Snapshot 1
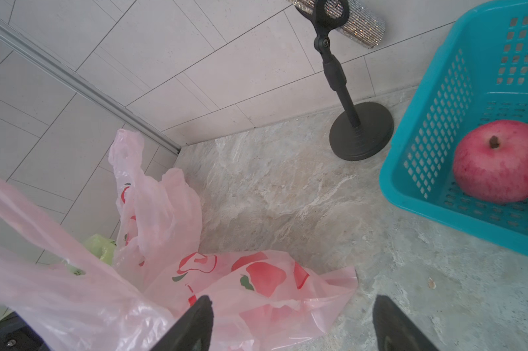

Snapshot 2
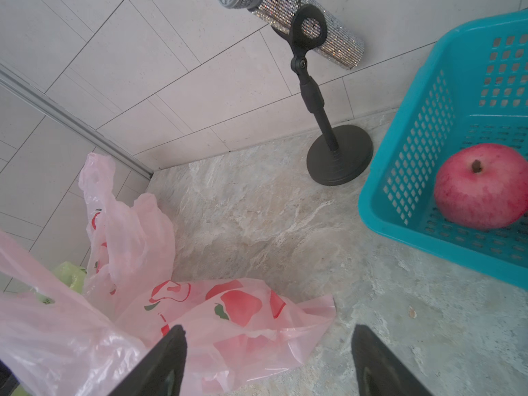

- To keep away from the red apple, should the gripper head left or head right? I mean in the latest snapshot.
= left
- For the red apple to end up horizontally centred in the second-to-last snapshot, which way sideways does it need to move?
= left
